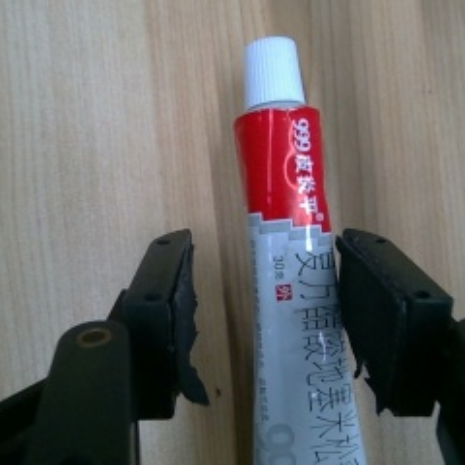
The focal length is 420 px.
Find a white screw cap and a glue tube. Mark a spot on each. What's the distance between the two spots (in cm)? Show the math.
White screw cap: pixel (274, 86), depth ~ 9.9 cm
Glue tube: pixel (309, 431), depth ~ 9.6 cm
Difference in the image plane ~ 8.0 cm
Depth difference = 9.9 - 9.6 = 0.3 cm
Distance = sqrt(difference in the image plane**2 + depth difference**2) = sqrt(8.0**2 + 0.3**2) = 8.0 cm
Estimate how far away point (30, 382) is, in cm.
11.2
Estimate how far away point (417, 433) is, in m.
0.115
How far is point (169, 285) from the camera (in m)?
0.073
